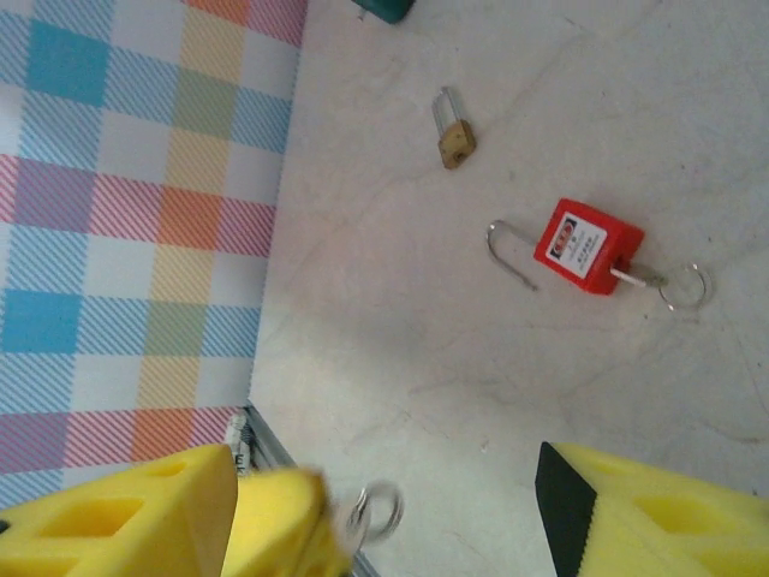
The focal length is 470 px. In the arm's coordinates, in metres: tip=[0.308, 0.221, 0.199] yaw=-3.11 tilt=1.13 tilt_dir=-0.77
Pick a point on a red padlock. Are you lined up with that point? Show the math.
Red padlock: pixel (586, 247)
Going straight down, the gripper lands at: (763, 433)
Offset right in the picture ~ -0.054 m
Offset up in the picture ~ 0.094 m
Picture right, in the arm's axes = (cos(yaw), sin(yaw)) = (cos(-3.11), sin(-3.11)) = (-1.000, -0.032)
Picture up, in the arm's axes = (-sin(yaw), cos(yaw)) = (0.032, -1.000)
Move = offset right * picture right + offset up * picture up = -0.054 * (-1.000, -0.032) + 0.094 * (0.032, -1.000) = (0.057, -0.092) m
Goal = tip + move = (0.308, 0.221) + (0.057, -0.092) = (0.365, 0.129) m
Distance to move = sqrt(0.057**2 + (-0.092)**2) = 0.108 m
Lined up (within 0.02 m)? 0.108 >= 0.02, so no
